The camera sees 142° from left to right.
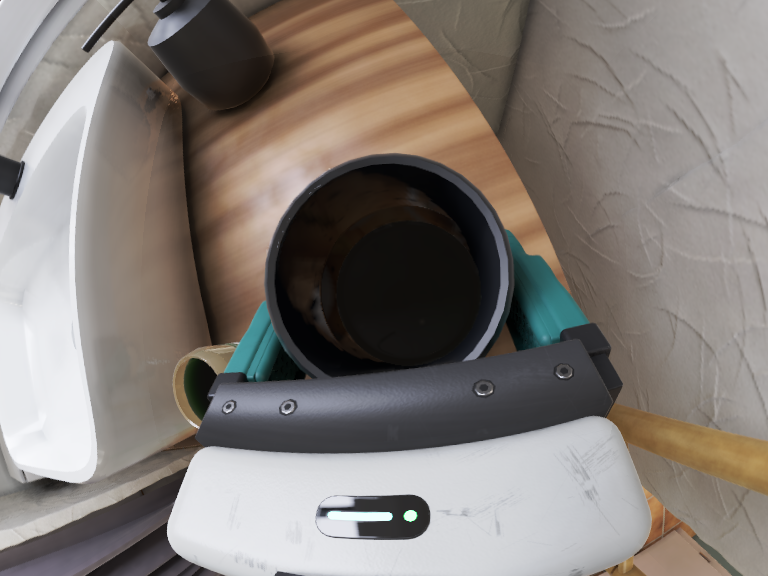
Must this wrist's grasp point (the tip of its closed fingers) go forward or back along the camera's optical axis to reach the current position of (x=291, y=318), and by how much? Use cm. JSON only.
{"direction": "back", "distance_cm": 5.0}

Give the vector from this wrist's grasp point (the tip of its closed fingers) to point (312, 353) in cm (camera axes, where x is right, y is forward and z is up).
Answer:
(-3.3, -5.2, -3.1)

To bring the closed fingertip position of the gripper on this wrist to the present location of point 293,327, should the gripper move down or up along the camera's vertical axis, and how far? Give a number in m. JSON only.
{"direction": "down", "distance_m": 0.022}

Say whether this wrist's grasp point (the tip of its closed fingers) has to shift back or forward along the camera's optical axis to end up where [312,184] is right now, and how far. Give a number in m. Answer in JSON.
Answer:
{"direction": "back", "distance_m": 0.058}

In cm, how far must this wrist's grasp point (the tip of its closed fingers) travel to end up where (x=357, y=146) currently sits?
12.0

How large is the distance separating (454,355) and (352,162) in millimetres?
99

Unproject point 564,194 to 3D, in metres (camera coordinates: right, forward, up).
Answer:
(0.411, 0.599, 0.213)

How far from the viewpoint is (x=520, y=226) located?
19.0 centimetres

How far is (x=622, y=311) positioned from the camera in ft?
1.683

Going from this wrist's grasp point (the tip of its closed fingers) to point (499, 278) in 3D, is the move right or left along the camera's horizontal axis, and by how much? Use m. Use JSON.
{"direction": "right", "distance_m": 0.026}

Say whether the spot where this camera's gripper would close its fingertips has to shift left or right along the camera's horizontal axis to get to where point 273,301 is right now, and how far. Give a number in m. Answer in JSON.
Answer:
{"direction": "left", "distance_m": 0.044}

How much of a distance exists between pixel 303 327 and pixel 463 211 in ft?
0.242

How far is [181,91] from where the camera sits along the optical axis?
269 millimetres

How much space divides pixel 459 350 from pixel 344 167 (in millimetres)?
99

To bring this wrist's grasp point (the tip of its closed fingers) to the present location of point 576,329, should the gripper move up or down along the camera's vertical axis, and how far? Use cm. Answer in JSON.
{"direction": "down", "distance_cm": 2.0}

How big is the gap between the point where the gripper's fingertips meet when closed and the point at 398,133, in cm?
12.2

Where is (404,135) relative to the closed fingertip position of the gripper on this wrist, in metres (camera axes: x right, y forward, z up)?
(0.007, 0.057, 0.105)

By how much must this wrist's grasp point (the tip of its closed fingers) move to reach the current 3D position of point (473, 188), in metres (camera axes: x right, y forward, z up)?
(0.018, -0.067, 0.021)

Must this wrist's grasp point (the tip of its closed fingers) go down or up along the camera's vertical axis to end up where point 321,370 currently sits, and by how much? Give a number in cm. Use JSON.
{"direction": "down", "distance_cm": 3.4}

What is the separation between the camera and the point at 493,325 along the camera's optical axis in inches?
3.24
